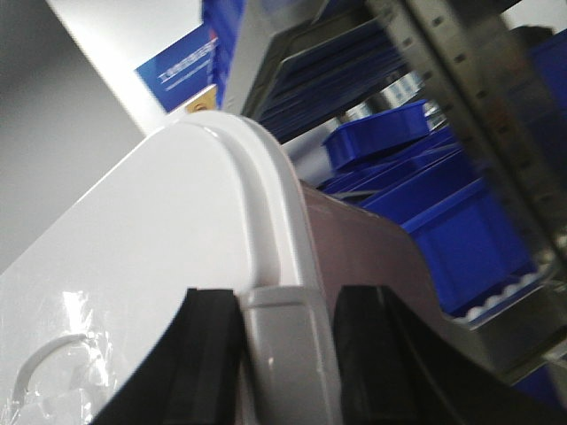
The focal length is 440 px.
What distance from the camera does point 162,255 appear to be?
15.2cm

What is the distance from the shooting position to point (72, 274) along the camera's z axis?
194mm

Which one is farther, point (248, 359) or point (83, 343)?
point (83, 343)

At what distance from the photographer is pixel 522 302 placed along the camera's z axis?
62.7 centimetres

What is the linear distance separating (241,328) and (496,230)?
2.407 feet

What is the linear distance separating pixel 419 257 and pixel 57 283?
0.21 meters

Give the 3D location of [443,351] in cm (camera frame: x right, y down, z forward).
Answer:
(3.0, 2.9, 8.3)

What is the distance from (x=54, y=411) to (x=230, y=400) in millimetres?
141

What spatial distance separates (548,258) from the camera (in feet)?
1.94

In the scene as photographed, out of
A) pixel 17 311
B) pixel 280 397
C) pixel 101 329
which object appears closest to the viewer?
pixel 280 397

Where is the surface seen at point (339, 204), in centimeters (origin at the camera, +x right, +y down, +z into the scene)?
(2.6, 0.3, 20.2)

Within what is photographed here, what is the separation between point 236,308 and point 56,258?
143mm

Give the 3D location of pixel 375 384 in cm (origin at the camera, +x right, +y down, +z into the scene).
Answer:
(1.5, 3.2, 7.5)

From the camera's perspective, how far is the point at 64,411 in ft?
0.57

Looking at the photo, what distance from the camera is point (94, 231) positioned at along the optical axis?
190 millimetres

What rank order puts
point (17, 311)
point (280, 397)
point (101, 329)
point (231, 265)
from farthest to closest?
point (17, 311), point (101, 329), point (231, 265), point (280, 397)

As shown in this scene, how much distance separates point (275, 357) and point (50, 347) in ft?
0.46

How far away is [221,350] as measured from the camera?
84mm

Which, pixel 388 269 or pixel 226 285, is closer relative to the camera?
pixel 226 285

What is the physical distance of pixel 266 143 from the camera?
0.460 ft

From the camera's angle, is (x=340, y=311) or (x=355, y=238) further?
(x=355, y=238)

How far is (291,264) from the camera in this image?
0.11m

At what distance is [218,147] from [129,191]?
0.177 feet
